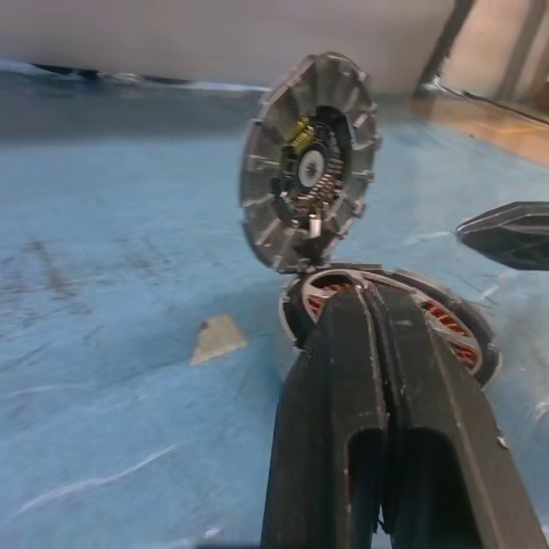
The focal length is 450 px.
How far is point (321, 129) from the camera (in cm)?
18.7
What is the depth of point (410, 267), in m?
0.305
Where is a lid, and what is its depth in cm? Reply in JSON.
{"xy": [307, 176], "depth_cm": 19.1}
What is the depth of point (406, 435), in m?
0.061
